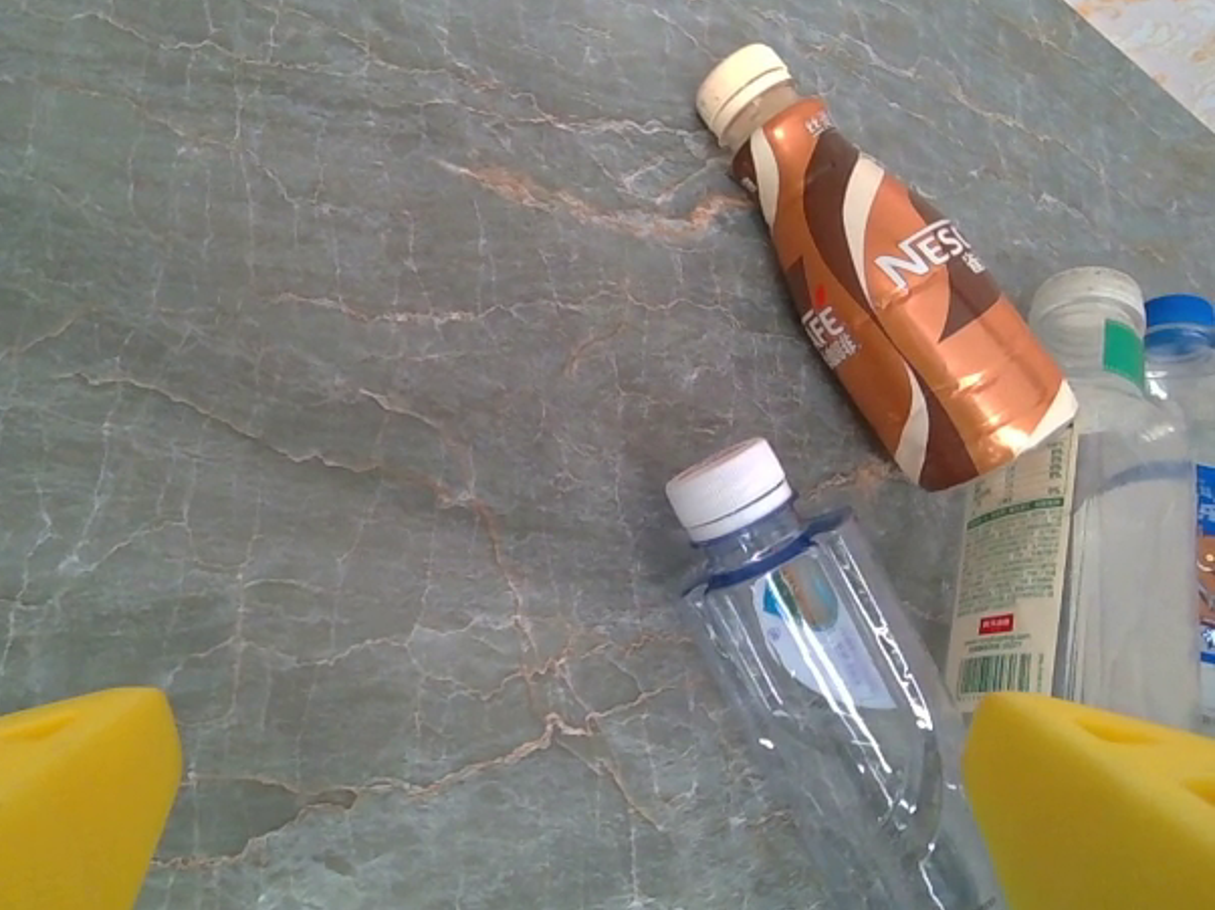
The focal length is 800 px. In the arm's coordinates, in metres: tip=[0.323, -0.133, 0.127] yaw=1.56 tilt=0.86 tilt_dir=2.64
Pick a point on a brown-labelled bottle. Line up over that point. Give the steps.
Brown-labelled bottle: at (907, 317)
Spot straight below the gripper: (343, 697)
Offset right in the image ≈ 0.153 m
Offset up in the image ≈ 0.111 m
Image right, in the arm's axes = (cos(yaw), sin(yaw)) = (cos(1.56), sin(1.56)) = (0.011, 1.000)
Image up, in the arm's axes = (-sin(yaw), cos(yaw)) = (-1.000, 0.011)
Move = offset right * image right + offset up * image up = 0.153 * (0.011, 1.000) + 0.111 * (-1.000, 0.011) = (-0.109, 0.154) m
Goal = tip + move = (0.323, -0.133) + (-0.109, 0.154) = (0.214, 0.021) m
Length of the move = sqrt((-0.109)^2 + 0.154^2) = 0.189 m
Lined up before the move (within 0.02 m)? 0.189 >= 0.02, so no
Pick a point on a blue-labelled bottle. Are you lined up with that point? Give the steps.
Blue-labelled bottle: at (832, 680)
Spot straight below the gripper: (343, 697)
Offset right in the image ≈ 0.113 m
Offset up in the image ≈ 0.003 m
Image right, in the arm's axes = (cos(yaw), sin(yaw)) = (cos(1.56), sin(1.56)) = (0.011, 1.000)
Image up, in the arm's axes = (-sin(yaw), cos(yaw)) = (-1.000, 0.011)
Move = offset right * image right + offset up * image up = 0.113 * (0.011, 1.000) + 0.003 * (-1.000, 0.011) = (-0.002, 0.113) m
Goal = tip + move = (0.323, -0.133) + (-0.002, 0.113) = (0.321, -0.020) m
Length of the move = sqrt((-0.002)^2 + 0.113^2) = 0.113 m
Lined up (within 0.02 m)? 0.113 >= 0.02, so no
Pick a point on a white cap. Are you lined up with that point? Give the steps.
White cap: at (719, 495)
Spot straight below the gripper: (343, 697)
Offset right in the image ≈ 0.086 m
Offset up in the image ≈ 0.051 m
Image right, in the arm's axes = (cos(yaw), sin(yaw)) = (cos(1.56), sin(1.56)) = (0.011, 1.000)
Image up, in the arm's axes = (-sin(yaw), cos(yaw)) = (-1.000, 0.011)
Move = offset right * image right + offset up * image up = 0.086 * (0.011, 1.000) + 0.051 * (-1.000, 0.011) = (-0.050, 0.087) m
Goal = tip + move = (0.323, -0.133) + (-0.050, 0.087) = (0.273, -0.046) m
Length of the move = sqrt((-0.050)^2 + 0.087^2) = 0.100 m
Lined up (within 0.02 m)? 0.100 >= 0.02, so no
